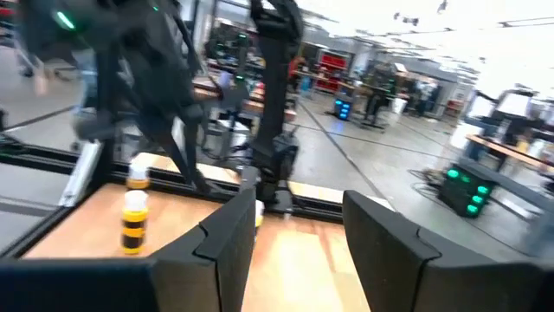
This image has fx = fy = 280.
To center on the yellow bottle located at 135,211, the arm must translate left.
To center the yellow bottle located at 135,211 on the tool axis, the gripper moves 22.0 centimetres to the left and 17.1 centimetres down.
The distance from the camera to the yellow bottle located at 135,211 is 41.7 centimetres.
